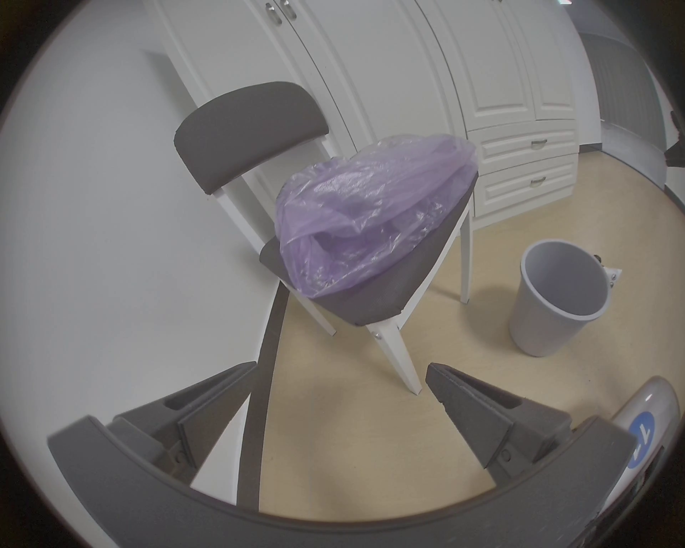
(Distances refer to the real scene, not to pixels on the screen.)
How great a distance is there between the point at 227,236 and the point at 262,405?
68.6cm

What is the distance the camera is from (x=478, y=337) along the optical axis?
44.9 cm

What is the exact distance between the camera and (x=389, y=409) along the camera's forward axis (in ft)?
1.40

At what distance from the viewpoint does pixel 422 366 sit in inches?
18.61

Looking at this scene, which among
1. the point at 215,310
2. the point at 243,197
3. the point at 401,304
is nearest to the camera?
the point at 401,304

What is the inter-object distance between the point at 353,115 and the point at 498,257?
0.73 metres

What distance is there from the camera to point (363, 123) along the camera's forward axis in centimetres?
47.9

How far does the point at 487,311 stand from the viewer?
485 mm

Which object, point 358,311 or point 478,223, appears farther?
point 478,223

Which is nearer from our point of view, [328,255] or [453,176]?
[328,255]

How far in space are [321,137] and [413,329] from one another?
0.67 meters

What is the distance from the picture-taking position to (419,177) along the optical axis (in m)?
0.16

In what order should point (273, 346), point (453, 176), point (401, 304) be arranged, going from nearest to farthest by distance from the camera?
point (401, 304) < point (453, 176) < point (273, 346)

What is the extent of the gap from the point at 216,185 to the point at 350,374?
63.3 cm

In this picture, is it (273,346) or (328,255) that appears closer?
(328,255)

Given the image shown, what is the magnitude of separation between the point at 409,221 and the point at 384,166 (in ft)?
0.18

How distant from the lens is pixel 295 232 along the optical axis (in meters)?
0.13

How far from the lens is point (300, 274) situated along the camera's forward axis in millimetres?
131

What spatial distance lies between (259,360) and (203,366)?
234 millimetres

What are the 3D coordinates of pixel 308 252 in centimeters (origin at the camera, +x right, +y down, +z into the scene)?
(-2.4, -1.6, 13.1)

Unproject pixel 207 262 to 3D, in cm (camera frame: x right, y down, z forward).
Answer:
(-48.4, -4.3, 57.5)

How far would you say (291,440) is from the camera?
1.471 ft

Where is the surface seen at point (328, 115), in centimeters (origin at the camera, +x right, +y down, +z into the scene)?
(-4.1, -48.9, 46.0)
